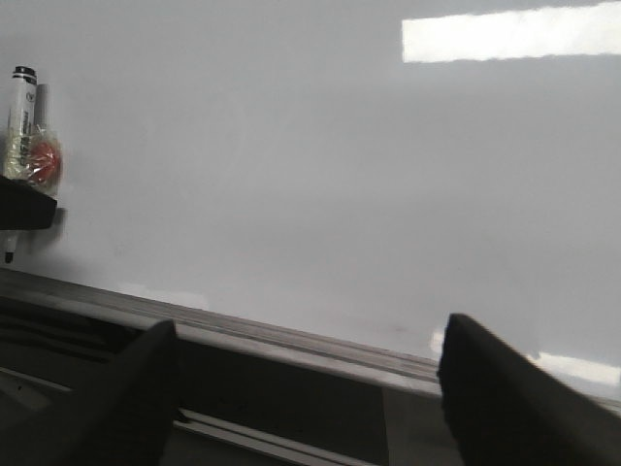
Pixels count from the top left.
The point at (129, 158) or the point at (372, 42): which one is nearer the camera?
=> The point at (372, 42) is the nearer one.
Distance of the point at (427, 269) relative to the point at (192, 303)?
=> Around 5.9 in, point to point.
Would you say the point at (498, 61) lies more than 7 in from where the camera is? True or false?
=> True.
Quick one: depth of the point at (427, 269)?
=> Looks like 10.4 in.
